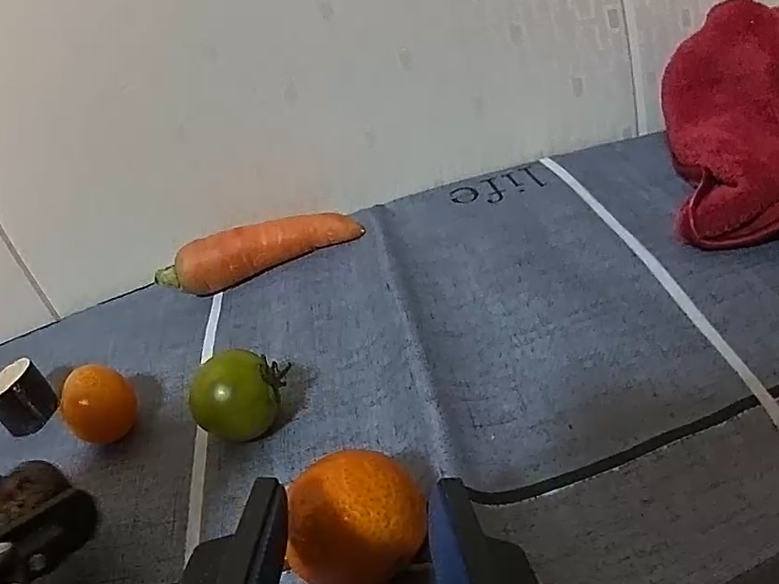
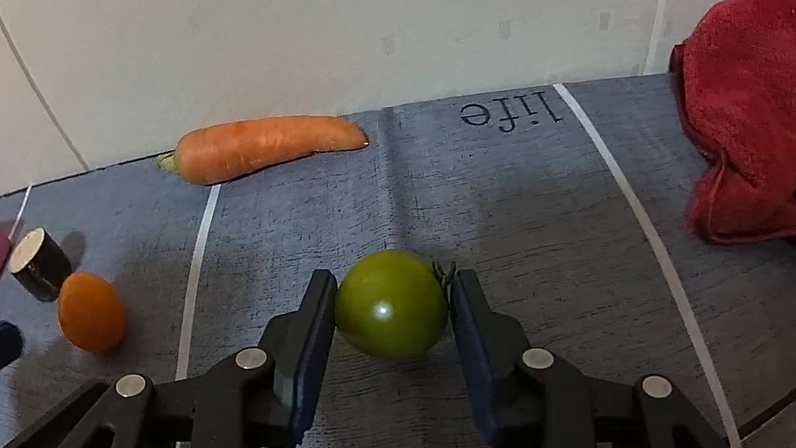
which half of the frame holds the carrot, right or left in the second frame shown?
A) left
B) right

A) left

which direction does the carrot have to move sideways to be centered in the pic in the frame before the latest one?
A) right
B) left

A) right

